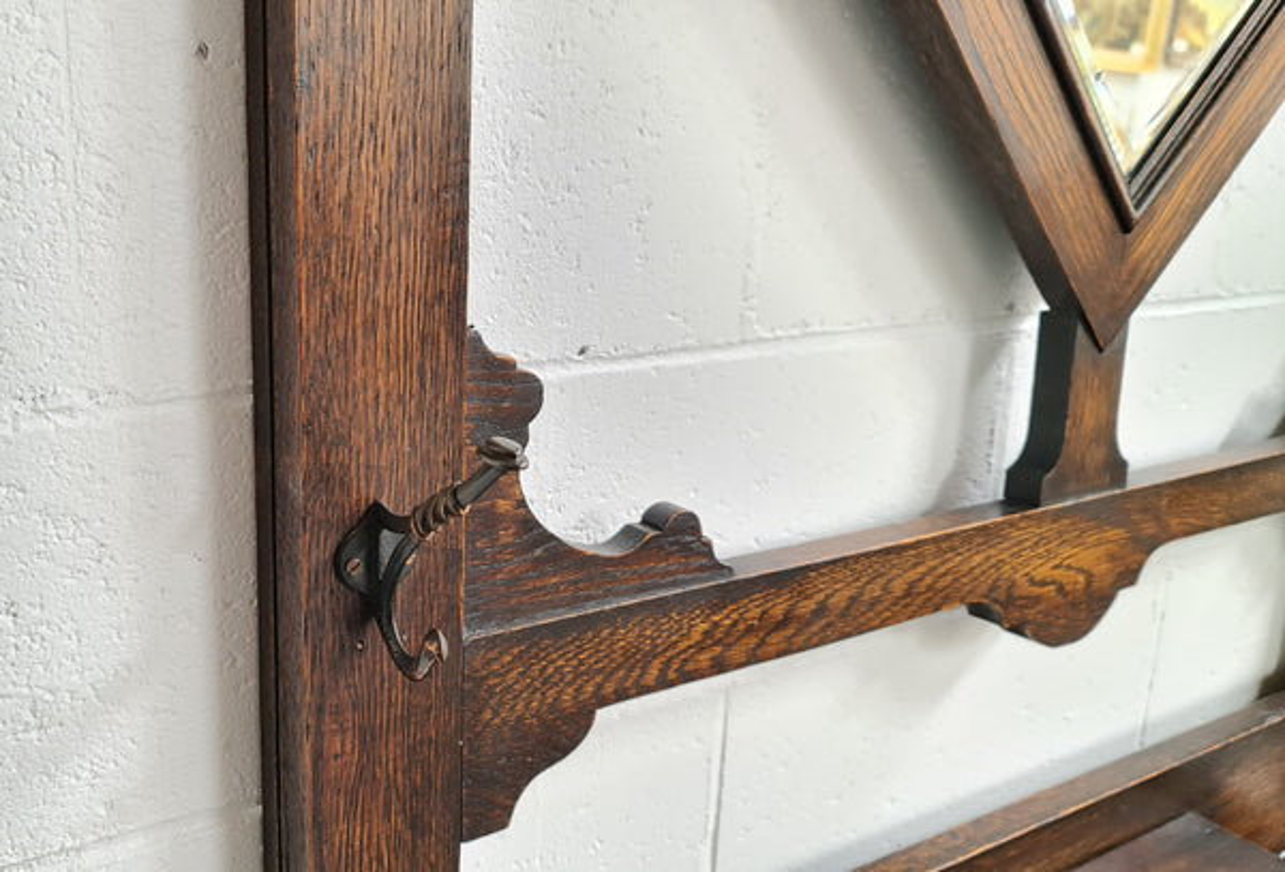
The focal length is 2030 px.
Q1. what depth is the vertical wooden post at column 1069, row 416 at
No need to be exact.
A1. Roughly 956 millimeters.

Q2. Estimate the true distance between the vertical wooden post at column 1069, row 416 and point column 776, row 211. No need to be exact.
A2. Looks like 196 millimeters.

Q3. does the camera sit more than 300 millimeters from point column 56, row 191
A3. yep

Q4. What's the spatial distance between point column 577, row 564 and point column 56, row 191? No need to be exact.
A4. Straight line: 243 millimeters.

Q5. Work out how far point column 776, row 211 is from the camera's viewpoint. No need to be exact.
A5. Depth: 857 millimeters.

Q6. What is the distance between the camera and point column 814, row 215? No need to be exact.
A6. Depth: 871 millimeters.

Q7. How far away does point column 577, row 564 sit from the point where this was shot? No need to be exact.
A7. Point column 577, row 564 sits about 791 millimeters away.

